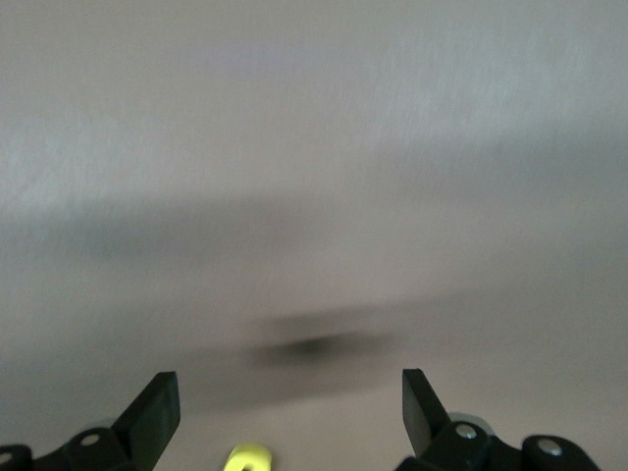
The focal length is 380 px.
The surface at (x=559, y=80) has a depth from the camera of 17.8 cm.
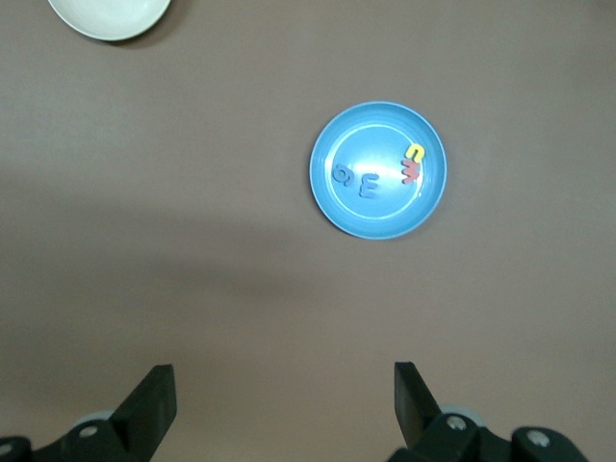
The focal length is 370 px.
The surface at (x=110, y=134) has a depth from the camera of 56.7 cm.
